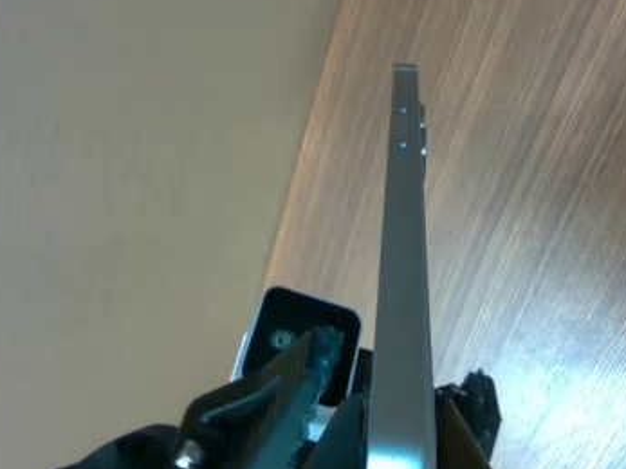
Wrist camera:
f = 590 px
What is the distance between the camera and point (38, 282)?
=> 514 millimetres.
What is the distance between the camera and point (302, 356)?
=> 138 millimetres.
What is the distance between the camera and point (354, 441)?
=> 77 millimetres.
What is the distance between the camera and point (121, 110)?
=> 469 millimetres.
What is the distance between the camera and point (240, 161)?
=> 565 millimetres.
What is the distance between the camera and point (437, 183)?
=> 463 millimetres.
